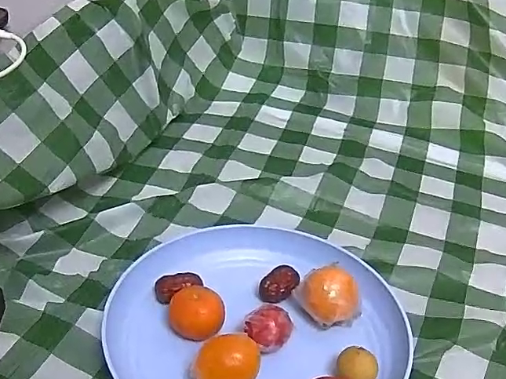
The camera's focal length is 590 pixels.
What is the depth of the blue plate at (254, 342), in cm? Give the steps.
True span ≈ 19.8 cm
Edge pixels: (101, 327), (412, 359)
Apparent span = sqrt((412 - 101)^2 + (359 - 327)^2) = 313 px
Distance = focal length * true span / apparent span = 590 * 19.8 / 313 = 37.3 cm
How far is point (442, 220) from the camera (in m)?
0.50
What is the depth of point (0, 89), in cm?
41.1
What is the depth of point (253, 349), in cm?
34.9
